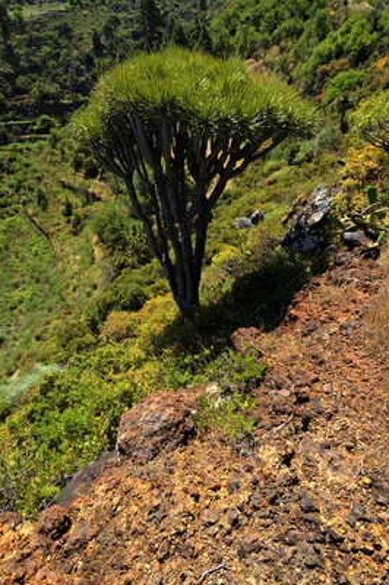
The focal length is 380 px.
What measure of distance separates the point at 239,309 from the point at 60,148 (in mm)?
32371

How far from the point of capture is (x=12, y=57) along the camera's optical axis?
55432 mm

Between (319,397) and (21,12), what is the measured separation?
93417 millimetres

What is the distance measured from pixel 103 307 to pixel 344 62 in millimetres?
25302

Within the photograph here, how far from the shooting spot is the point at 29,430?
21.7ft

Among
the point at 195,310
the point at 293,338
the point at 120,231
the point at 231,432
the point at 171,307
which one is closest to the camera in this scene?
the point at 231,432

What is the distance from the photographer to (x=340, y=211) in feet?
22.4

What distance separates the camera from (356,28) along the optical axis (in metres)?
26.9

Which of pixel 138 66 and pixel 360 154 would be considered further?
pixel 360 154

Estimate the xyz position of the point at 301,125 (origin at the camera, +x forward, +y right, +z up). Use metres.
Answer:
(6.55, 1.87, 2.94)

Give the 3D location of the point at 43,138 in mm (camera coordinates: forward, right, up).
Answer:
(43742, -18021, 18378)

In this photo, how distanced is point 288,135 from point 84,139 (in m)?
4.06

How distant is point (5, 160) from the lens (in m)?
37.7

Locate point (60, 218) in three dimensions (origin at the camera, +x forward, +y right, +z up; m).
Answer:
(23.84, -8.57, 4.75)

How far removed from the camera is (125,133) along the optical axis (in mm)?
7299

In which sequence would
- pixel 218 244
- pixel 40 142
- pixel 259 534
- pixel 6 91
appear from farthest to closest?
pixel 6 91 > pixel 40 142 > pixel 218 244 > pixel 259 534

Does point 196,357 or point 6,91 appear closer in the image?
point 196,357

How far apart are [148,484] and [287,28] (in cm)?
4619

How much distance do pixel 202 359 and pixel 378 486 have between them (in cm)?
296

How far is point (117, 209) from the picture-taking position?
19.8m

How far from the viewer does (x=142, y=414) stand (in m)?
4.30

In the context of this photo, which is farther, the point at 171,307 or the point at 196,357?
the point at 171,307

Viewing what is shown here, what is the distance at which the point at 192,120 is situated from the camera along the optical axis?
5.76 meters
